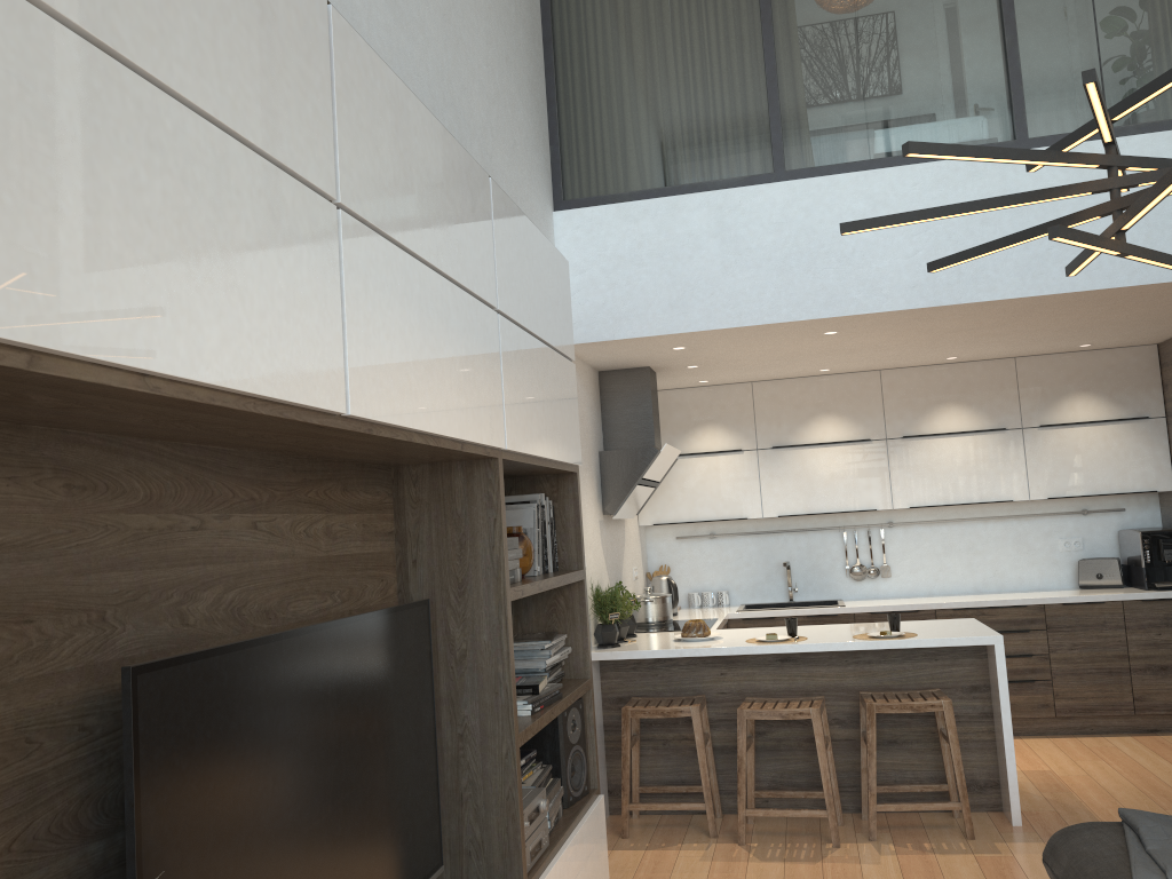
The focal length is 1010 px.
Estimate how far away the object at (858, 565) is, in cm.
706.8
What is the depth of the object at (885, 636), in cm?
491.4
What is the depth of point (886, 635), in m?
4.865
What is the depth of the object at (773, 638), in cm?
501.4
